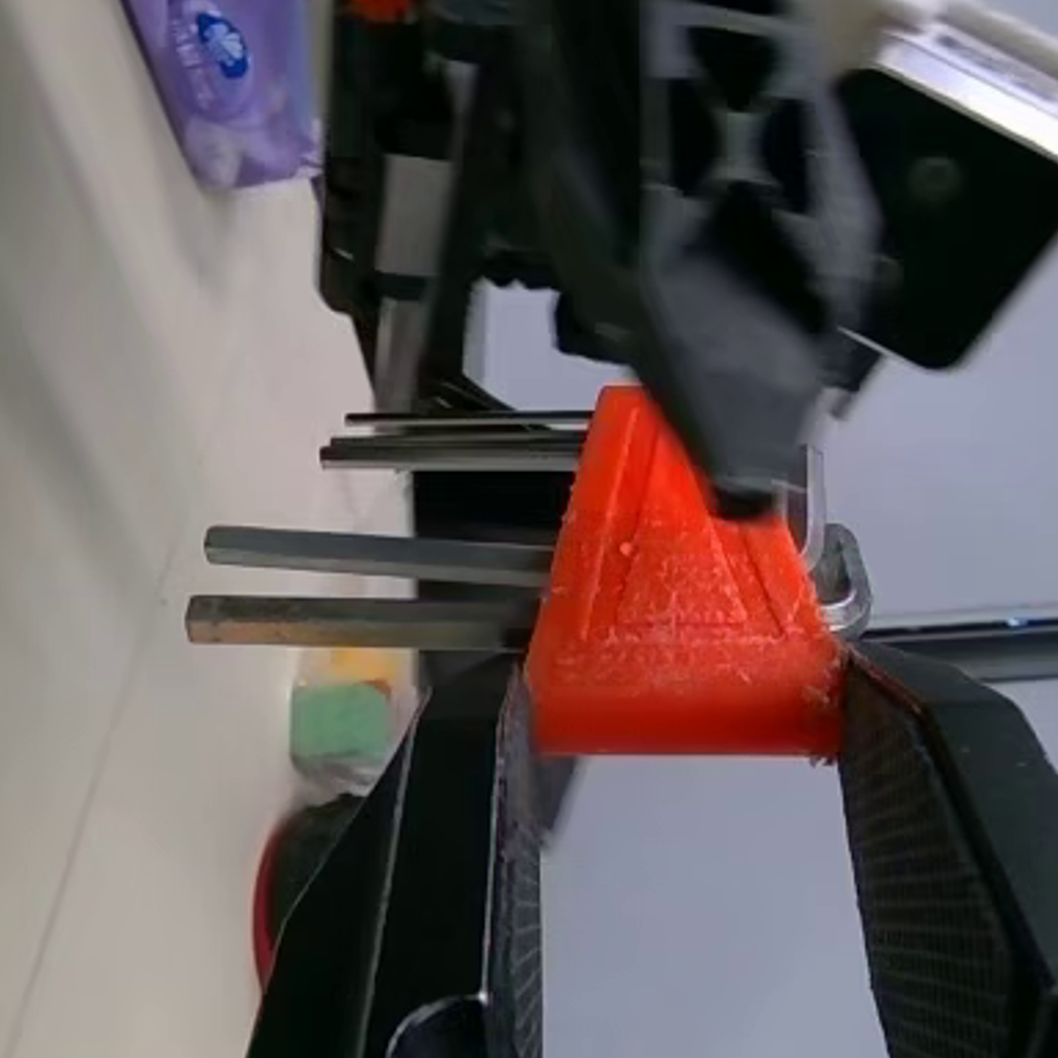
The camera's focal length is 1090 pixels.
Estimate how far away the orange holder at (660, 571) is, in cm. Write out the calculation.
Real span ≈ 2.7 cm
Edges: (549, 571), (811, 571)
Span in the image = 811 - 549 = 262 px
Distance = focal length × real span / span in the image = 1090 × 2.7 / 262 = 11.2 cm
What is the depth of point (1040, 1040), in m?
0.060
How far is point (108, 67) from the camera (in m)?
0.422
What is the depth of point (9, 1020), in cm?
31.3
